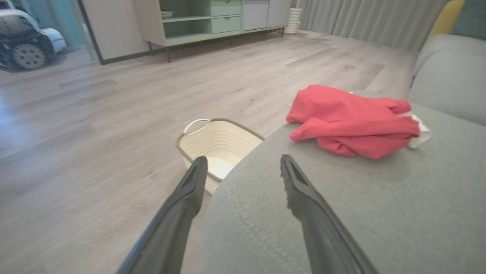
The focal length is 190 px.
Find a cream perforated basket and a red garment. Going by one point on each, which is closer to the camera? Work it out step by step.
Cream perforated basket: pixel (223, 141), depth ~ 74.5 cm
Red garment: pixel (353, 123), depth ~ 23.3 cm
Compare the depths: 23.3 < 74.5
Closer to the camera: red garment
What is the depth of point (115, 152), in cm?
75.9
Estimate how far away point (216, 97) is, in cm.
117.6
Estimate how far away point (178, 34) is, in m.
1.797
